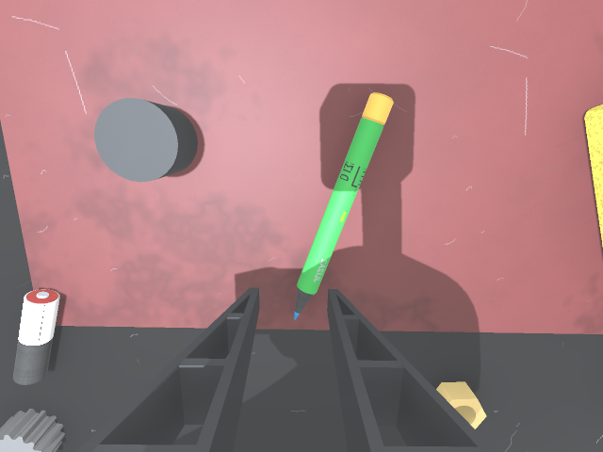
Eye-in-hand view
How far away from the viewer does the battery near <36, 336> sit?
A. 16.2 cm B. 10.4 cm C. 6.6 cm
Answer: A
How much is the distance from the cap near <144, 139> to the battery near <36, 336>?
A. 19.8 cm B. 12.1 cm
Answer: B
What is the distance between the camera and the marker near <343, 196>?
A. 15.1 cm B. 5.3 cm C. 9.0 cm D. 3.1 cm
Answer: A
How far away from the viewer does the spot at pixel <121, 201> sit?
A. 8.2 cm B. 15.9 cm
Answer: B
